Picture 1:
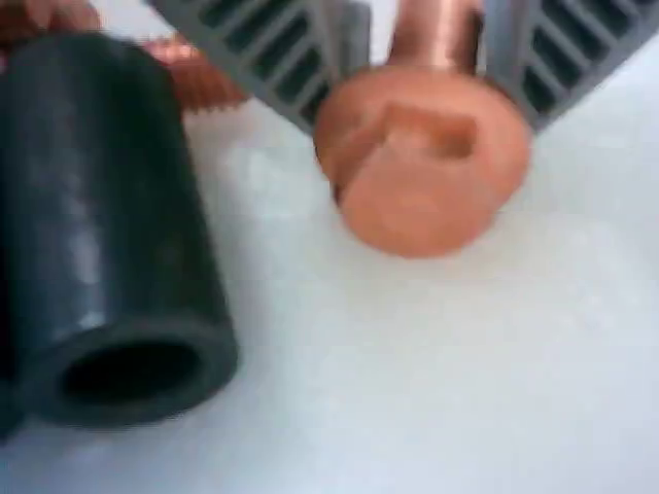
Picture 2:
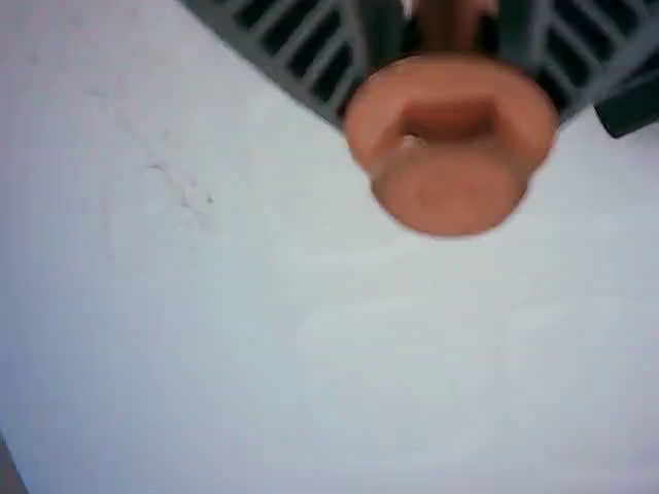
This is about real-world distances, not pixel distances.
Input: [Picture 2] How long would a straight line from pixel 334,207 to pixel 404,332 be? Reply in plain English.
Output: Estimated: 3.7 in.
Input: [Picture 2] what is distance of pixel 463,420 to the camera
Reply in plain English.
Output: 11.1 in or so.
